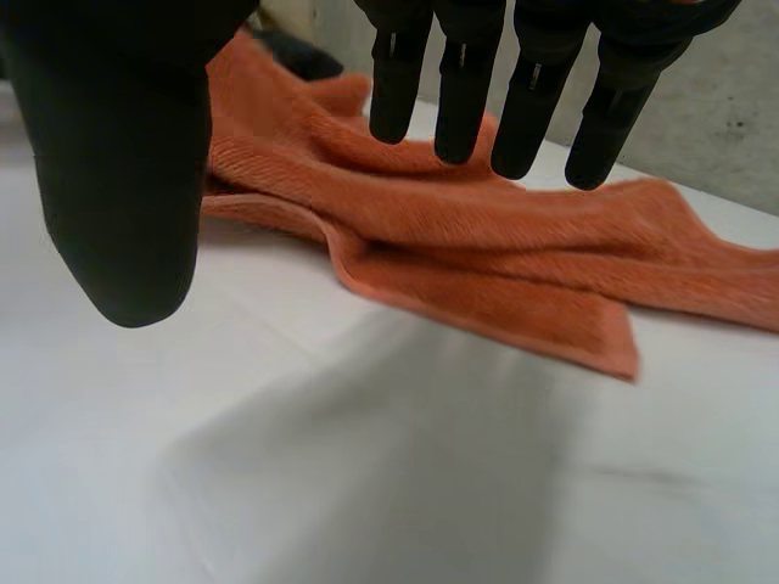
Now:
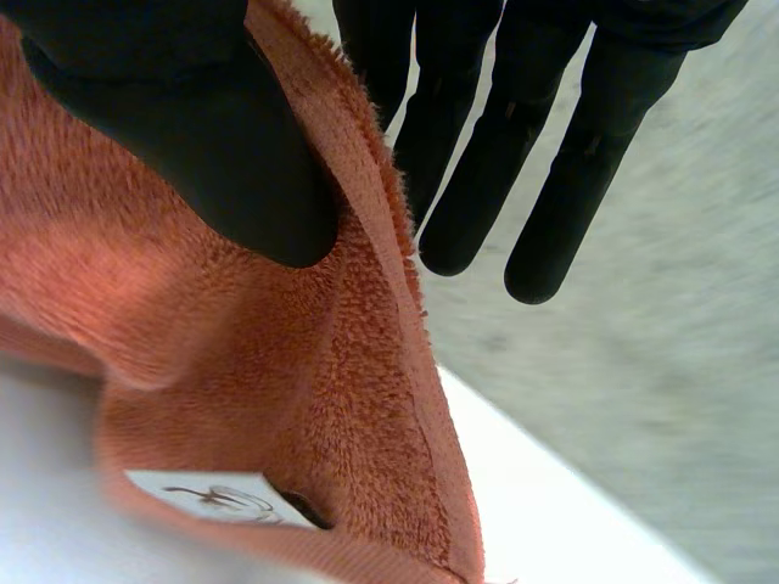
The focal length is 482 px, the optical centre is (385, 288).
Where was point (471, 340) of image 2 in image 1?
[702, 138]
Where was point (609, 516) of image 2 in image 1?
out of view
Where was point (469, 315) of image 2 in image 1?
[693, 111]
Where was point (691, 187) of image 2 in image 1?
out of view
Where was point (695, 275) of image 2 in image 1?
out of view
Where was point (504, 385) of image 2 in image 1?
[759, 176]
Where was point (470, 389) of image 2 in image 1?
[713, 196]
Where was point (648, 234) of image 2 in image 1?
out of view
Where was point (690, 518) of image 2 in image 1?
out of view
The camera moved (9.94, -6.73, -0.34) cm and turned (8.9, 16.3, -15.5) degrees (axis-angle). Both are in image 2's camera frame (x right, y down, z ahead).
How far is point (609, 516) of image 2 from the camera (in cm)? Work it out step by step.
In image 1: out of view, so can't triangulate
Estimated depth ≈ 54.5 cm
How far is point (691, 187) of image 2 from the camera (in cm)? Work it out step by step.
In image 1: out of view, so can't triangulate
Estimated depth ≈ 52.0 cm
